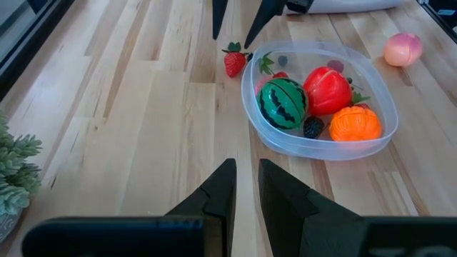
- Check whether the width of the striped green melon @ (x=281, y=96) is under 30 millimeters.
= No
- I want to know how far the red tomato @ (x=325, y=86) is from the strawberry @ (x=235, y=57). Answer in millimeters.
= 136
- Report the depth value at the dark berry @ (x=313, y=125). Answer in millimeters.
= 266
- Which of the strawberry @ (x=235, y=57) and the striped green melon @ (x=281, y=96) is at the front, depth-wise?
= striped green melon
